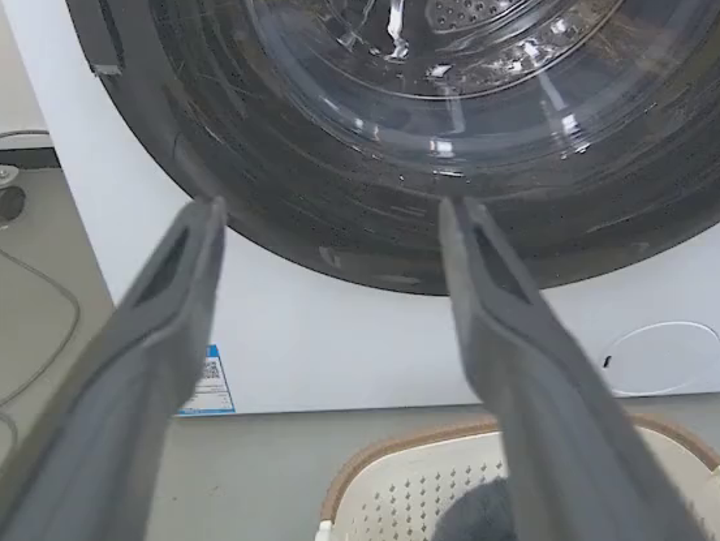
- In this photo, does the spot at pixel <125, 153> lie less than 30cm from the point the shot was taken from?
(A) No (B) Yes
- A
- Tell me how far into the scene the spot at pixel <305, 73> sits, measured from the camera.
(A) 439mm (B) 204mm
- A
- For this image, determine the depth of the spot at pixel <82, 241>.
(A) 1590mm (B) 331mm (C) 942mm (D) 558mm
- C
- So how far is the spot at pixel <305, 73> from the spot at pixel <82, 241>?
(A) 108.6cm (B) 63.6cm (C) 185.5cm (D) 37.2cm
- B
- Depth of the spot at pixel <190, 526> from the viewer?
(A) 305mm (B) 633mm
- B
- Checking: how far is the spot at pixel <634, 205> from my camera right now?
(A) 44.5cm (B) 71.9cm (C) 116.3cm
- A
